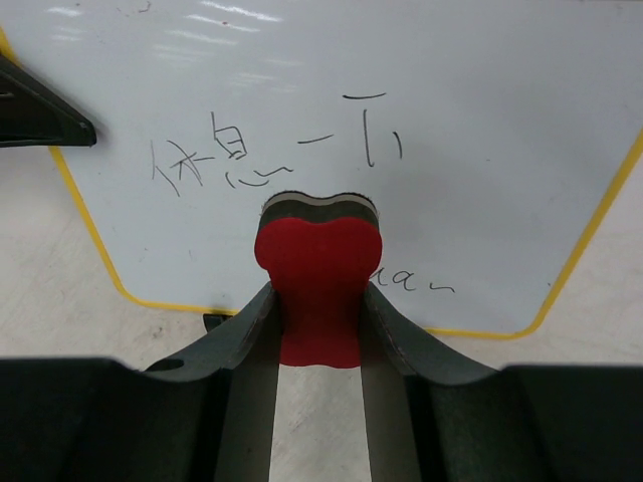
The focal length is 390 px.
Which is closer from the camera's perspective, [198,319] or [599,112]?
[599,112]

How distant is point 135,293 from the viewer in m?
0.28

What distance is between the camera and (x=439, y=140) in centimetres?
18.6

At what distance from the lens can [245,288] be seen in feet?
0.88

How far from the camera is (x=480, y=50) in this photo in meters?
0.16

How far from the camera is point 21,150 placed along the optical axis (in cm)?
38.1

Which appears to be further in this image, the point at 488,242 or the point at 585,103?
the point at 488,242

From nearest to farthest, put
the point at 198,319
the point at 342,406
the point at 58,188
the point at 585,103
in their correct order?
the point at 585,103, the point at 342,406, the point at 198,319, the point at 58,188

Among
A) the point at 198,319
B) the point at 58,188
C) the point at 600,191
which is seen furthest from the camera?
the point at 58,188

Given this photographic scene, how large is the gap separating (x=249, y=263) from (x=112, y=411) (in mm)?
216

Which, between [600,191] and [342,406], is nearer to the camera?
[600,191]

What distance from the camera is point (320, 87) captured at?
0.580 feet

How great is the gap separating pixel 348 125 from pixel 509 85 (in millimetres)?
72

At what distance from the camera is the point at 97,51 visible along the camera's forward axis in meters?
0.18

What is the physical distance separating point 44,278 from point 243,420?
33.0 centimetres

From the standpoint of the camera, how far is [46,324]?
0.31m

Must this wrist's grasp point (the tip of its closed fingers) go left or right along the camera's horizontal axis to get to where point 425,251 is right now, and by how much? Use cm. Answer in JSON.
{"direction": "right", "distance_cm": 6.1}

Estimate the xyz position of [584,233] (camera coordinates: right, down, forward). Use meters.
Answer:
(0.141, -0.007, 0.210)

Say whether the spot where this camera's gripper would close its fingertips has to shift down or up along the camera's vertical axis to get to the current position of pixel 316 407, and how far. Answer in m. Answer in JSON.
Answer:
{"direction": "down", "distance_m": 0.097}

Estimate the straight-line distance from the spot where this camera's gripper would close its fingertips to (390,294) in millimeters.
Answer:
115

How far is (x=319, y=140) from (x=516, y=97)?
0.295 ft

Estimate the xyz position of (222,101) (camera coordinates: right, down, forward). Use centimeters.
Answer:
(-4.8, -6.9, 18.6)

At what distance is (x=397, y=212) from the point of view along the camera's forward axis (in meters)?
0.21

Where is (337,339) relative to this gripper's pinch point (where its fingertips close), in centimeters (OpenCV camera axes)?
(0.7, 1.7, -0.5)

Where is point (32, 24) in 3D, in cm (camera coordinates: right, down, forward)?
(-13.0, -9.9, 17.4)

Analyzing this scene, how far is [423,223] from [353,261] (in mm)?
107

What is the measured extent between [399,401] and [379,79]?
0.471ft
